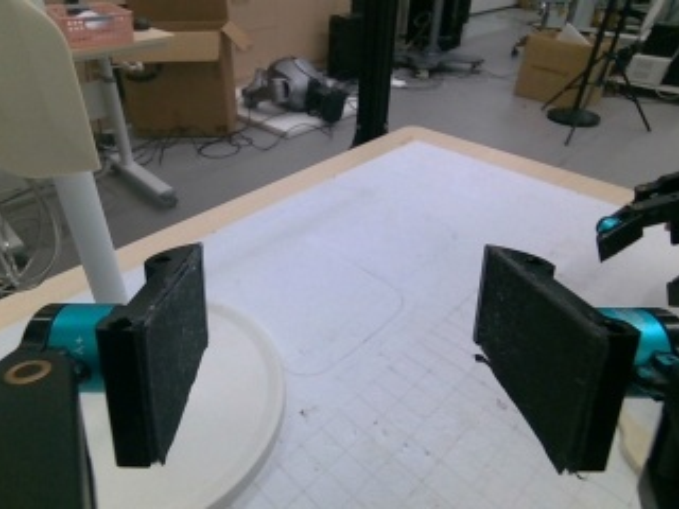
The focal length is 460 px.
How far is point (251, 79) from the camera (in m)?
2.948
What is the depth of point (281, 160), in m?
2.173
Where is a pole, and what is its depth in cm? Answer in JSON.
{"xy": [85, 227], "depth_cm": 24.4}
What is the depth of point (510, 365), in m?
0.090
